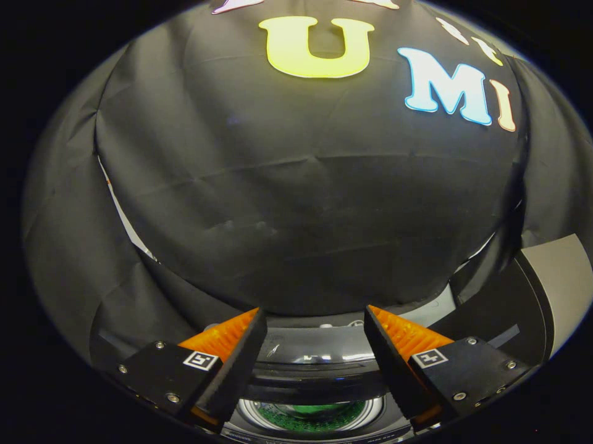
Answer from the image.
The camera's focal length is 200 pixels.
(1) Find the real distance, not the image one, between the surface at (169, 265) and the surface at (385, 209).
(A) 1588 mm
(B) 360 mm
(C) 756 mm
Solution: (C)
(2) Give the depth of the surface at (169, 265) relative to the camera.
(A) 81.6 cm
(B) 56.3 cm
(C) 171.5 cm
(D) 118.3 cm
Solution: (B)
